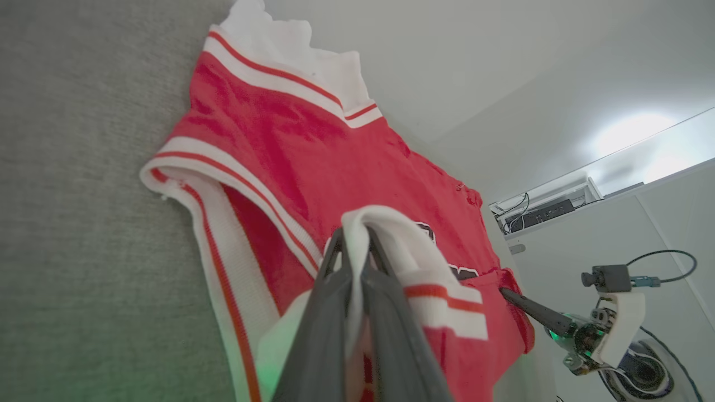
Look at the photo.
Pixel 110,113 is at a depth of 11.6 cm.
The estimated distance from pixel 175,363 to pixel 234,340 is 2.1 cm.
The depth of pixel 117,106 is 12.0 cm.
The distance of pixel 117,106 from pixel 110,113 is about 0.5 cm.
The nearer to the camera, of pixel 182,41 and pixel 51,129, is pixel 51,129.
The estimated distance from pixel 220,323 to pixel 51,129 is 9.7 cm.
From the lens, pixel 220,323 is about 10.9 cm away.
